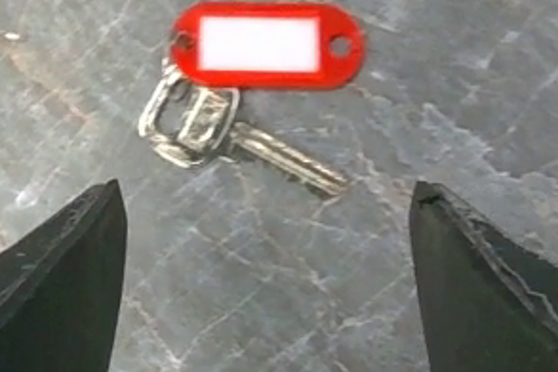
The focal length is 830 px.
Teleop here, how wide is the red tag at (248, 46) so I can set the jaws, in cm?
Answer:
roughly 2.1 cm
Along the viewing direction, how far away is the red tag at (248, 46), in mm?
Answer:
Estimated at 209 mm.
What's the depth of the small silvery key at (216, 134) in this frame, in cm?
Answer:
I'd estimate 20.8 cm.
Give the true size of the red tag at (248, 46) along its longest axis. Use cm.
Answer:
Probably 4.9 cm.
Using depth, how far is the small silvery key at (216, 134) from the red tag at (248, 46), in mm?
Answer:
Close to 24 mm.
